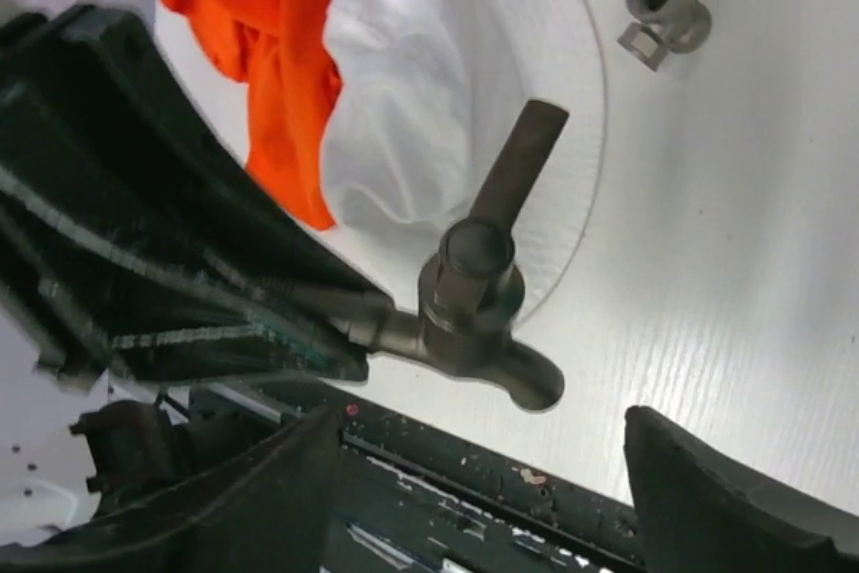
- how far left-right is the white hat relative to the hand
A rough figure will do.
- 2 cm left, roughly.
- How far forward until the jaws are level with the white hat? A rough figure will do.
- 27 cm ahead.
